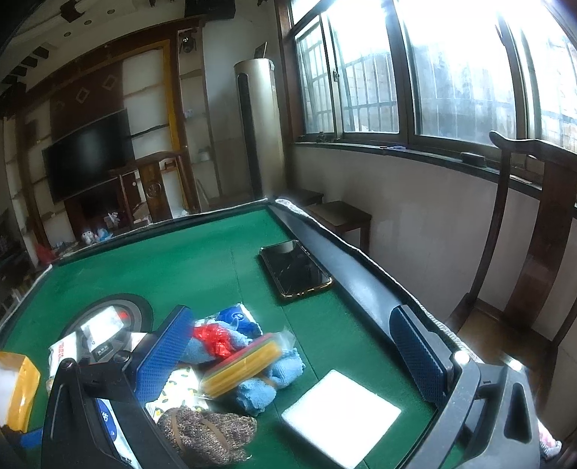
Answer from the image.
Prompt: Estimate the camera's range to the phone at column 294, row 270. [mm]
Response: From the viewpoint of this photo, the phone at column 294, row 270 is 367 mm away.

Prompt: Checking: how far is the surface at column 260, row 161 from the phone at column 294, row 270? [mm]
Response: In the real scene, the surface at column 260, row 161 and the phone at column 294, row 270 are separated by 1862 mm, point to point.

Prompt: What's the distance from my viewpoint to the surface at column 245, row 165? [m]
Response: Seen from the camera, the surface at column 245, row 165 lies at a depth of 2.300 m.

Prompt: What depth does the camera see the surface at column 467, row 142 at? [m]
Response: Seen from the camera, the surface at column 467, row 142 lies at a depth of 0.693 m.

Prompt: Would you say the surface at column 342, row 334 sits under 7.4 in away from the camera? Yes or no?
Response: no

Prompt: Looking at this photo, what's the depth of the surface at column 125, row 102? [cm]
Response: Along the camera's viewing axis, the surface at column 125, row 102 is 169.9 cm out.

